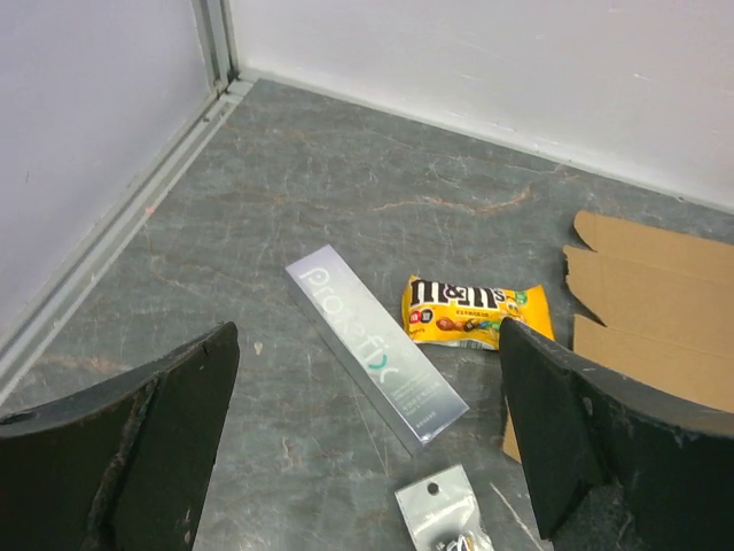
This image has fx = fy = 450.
Prompt: closest to cam between point (161, 80) and the candy packet at (474, 312)?
Response: candy packet at (474, 312)

Prompt: Determine the distance from point (72, 25) to point (407, 35). In mm, please.
Response: 313

Prompt: How far is the long silver box at (373, 356) from point (366, 152) in mm?
Response: 260

Prompt: which one is more distant the long silver box at (373, 356) or point (535, 412)
Response: long silver box at (373, 356)

Prompt: Say how much deeper point (366, 152) sits than point (72, 25). In mm, please.
Response: 139

Prompt: What's the range from the camera to point (295, 40) in mm?
Response: 531

